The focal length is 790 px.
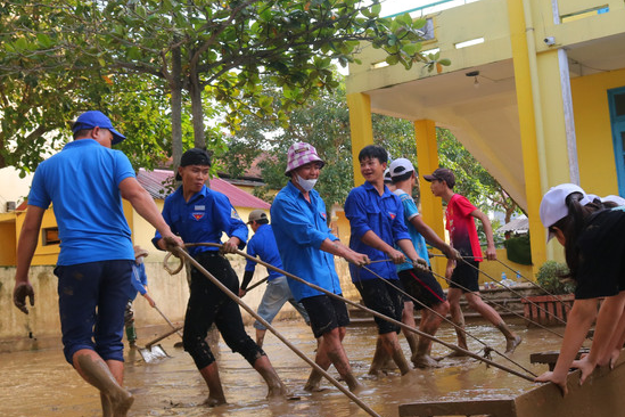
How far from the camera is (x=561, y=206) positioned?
326cm

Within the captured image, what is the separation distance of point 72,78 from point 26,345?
17.6ft

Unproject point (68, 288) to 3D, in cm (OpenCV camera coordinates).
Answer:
(-127, 42, 419)

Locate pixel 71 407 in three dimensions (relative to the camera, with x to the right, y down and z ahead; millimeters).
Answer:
(-1718, 1415, 5721)

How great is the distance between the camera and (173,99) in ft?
31.2

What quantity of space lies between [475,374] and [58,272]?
3247 mm

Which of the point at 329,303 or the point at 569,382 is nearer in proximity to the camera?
the point at 569,382

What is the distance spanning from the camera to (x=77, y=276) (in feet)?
13.7

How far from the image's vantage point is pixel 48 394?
668cm

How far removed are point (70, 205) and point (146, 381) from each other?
337cm

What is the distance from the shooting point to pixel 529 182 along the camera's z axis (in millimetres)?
12027

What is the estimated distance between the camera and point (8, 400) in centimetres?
644

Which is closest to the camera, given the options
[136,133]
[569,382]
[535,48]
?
[569,382]

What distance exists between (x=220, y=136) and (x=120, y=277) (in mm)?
9331

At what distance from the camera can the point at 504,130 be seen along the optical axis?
16137 mm

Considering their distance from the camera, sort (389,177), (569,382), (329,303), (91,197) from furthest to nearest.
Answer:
1. (389,177)
2. (329,303)
3. (91,197)
4. (569,382)

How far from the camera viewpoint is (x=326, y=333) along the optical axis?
5.40 meters

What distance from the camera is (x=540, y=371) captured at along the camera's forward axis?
19.3 feet

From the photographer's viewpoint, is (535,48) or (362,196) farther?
(535,48)

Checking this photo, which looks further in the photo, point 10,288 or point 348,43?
point 10,288

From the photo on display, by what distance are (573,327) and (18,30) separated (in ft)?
26.7

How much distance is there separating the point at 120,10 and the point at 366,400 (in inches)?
182

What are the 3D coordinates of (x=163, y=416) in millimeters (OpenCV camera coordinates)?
(-928, 1295, 4988)
